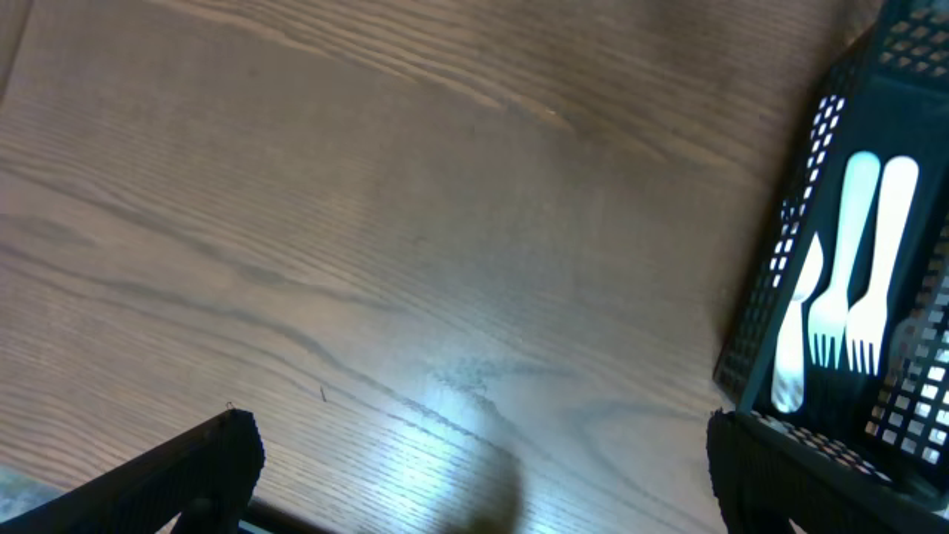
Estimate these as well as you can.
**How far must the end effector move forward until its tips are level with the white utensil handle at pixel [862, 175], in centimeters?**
28 cm

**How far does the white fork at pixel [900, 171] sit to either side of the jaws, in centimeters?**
right: 31 cm

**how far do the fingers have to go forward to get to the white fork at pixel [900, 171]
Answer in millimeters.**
275 mm

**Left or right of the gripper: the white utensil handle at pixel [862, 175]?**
right

